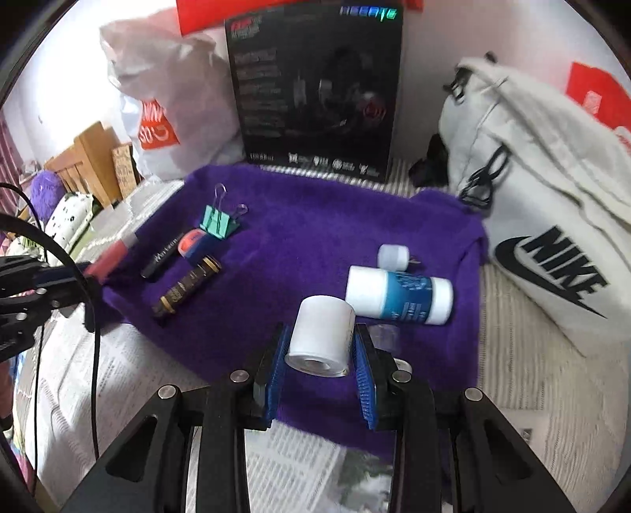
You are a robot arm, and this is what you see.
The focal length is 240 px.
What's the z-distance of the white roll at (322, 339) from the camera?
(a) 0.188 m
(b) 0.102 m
b
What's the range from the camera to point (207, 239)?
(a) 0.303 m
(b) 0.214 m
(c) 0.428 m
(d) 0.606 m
b
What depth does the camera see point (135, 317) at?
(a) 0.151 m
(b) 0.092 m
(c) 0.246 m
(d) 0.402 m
a
